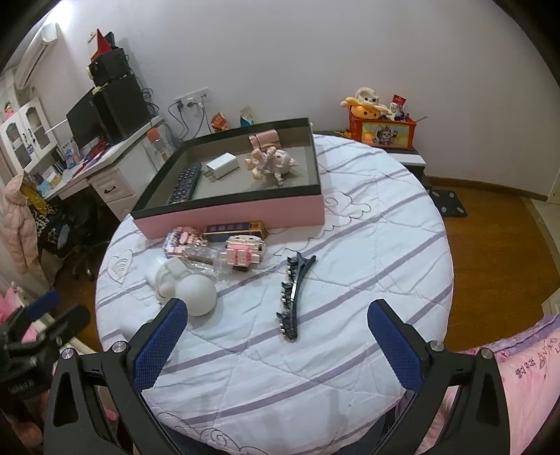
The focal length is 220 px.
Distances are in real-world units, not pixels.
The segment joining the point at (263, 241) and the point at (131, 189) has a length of 104.2 centimeters.
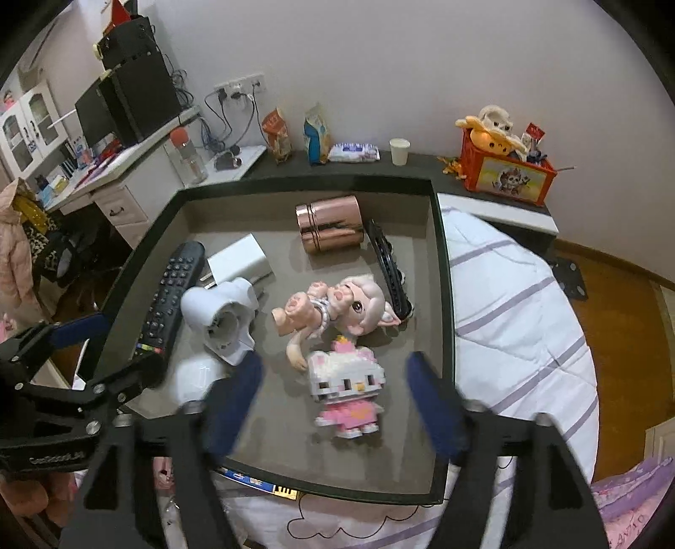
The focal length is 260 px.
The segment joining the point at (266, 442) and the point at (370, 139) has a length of 107.6 centimeters.
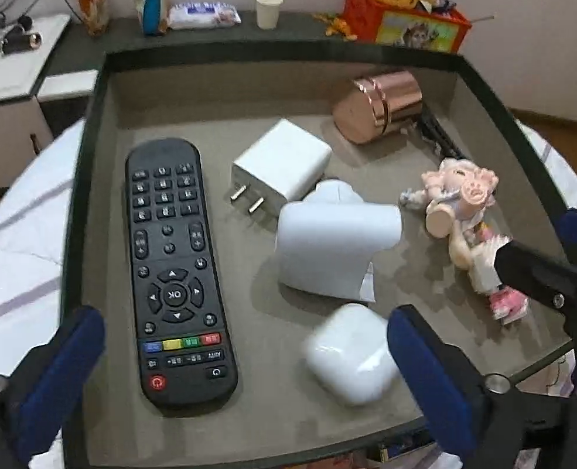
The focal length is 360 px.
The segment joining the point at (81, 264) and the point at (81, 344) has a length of 6.2 centimeters.
